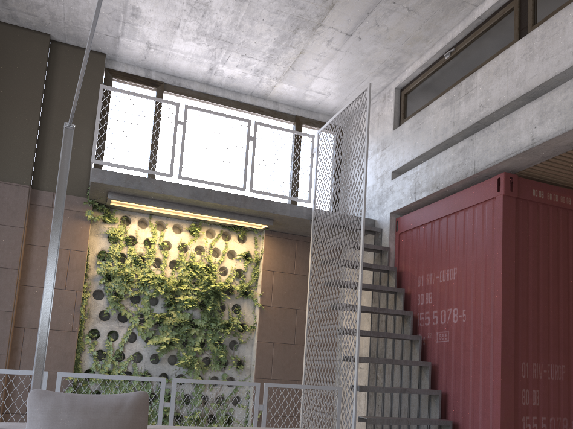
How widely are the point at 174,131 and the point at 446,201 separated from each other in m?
3.29

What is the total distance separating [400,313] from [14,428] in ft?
14.7

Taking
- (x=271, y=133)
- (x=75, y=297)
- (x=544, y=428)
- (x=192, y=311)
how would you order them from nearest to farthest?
(x=544, y=428) < (x=75, y=297) < (x=192, y=311) < (x=271, y=133)

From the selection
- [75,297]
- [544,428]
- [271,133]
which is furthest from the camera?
[271,133]

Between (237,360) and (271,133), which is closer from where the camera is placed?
(237,360)

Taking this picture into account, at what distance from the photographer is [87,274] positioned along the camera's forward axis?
22.0ft

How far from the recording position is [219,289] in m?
7.18

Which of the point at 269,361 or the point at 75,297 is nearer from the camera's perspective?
the point at 75,297

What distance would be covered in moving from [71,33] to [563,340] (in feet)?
22.1

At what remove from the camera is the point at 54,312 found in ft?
20.8

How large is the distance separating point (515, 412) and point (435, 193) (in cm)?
257

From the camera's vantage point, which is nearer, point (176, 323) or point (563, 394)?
point (563, 394)

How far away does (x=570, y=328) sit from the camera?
522 centimetres

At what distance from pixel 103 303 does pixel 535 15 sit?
5728 mm

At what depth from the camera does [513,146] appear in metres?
5.11

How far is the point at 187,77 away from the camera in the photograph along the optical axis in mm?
7850

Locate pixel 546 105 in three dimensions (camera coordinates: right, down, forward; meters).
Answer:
(2.27, -0.94, 4.84)

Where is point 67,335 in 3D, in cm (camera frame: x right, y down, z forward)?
(-267, 146, 632)

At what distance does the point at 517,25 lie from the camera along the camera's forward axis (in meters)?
5.52

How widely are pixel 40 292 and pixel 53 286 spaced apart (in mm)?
3232

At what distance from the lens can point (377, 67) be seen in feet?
23.9

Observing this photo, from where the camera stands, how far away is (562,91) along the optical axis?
470 cm

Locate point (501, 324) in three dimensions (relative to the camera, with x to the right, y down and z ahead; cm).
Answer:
(202, 103, 488)
